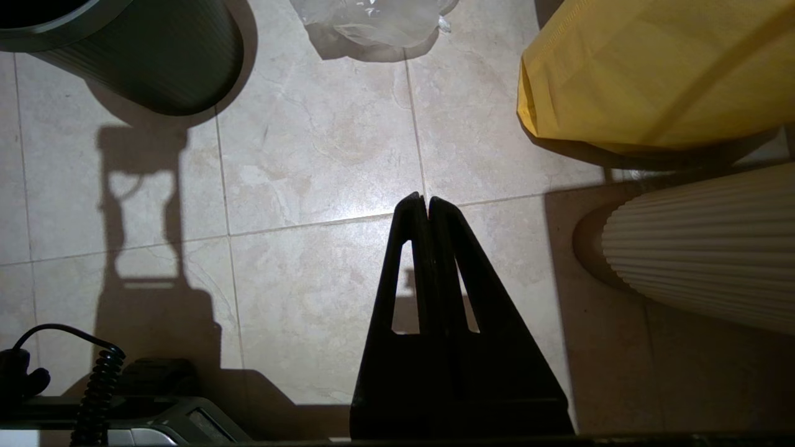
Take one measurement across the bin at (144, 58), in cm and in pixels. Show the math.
Physical size ≈ 26.5 cm
Edge pixels: (37, 58), (243, 58)
Apparent size = 243 - 37 = 206 px
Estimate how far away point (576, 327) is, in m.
0.600
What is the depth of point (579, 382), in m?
0.595
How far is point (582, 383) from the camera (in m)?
0.595
